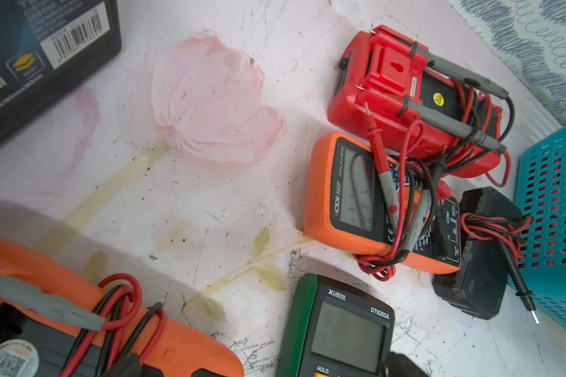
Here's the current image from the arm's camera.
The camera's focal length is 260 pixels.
Query: If the image were flipped top-to-bottom, would the green meter seen at (338,359) lie to the right or left of the orange meter seen at (19,339)?
Result: right
Query: If they were matching objects, which would take up fewer pixels in this wrist-camera shot, the orange meter seen at (19,339) or the green meter seen at (338,359)?
Result: the green meter
Query: Hooking the orange meter seen at (19,339) and towing it leftward across the picture would take it which way, away from the centre or toward the centre?
Result: away from the centre
Query: Relative to the orange meter seen at (19,339), does the green meter seen at (338,359) belong to the foreground or the background of the shot?
Result: the background
